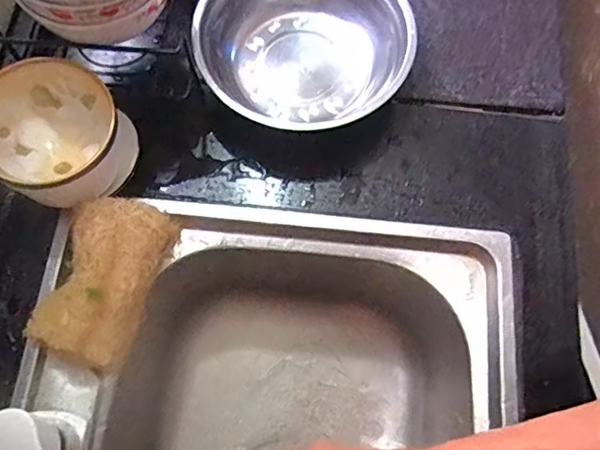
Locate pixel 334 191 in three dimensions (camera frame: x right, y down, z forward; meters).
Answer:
(0.033, -0.032, 0.527)

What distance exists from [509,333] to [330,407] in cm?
24.1

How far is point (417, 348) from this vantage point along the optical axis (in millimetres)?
649

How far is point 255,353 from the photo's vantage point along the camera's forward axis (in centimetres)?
65.5

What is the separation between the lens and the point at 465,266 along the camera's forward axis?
0.515 metres

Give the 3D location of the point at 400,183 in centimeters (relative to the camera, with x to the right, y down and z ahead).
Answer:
(9.6, -4.0, 53.3)

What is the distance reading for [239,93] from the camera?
0.546 meters

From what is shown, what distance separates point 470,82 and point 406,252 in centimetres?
19.2

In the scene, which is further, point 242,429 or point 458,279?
point 242,429

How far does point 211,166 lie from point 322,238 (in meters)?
0.129

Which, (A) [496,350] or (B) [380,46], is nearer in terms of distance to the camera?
(A) [496,350]

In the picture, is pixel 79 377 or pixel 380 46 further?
pixel 380 46

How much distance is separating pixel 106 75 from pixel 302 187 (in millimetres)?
215

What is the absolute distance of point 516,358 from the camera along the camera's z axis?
0.476 meters

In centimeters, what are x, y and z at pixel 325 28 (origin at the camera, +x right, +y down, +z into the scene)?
(2.7, -20.6, 57.9)

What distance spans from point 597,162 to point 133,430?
1.176 meters

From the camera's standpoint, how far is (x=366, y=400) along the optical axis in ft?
2.103

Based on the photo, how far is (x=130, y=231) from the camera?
465mm

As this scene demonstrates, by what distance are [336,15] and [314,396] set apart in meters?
0.420

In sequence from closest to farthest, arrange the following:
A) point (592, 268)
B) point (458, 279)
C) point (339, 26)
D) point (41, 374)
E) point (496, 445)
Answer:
1. point (496, 445)
2. point (41, 374)
3. point (458, 279)
4. point (339, 26)
5. point (592, 268)

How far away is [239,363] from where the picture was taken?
0.649 m

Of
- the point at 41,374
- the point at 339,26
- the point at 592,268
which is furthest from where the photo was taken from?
the point at 592,268

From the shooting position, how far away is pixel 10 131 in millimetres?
473
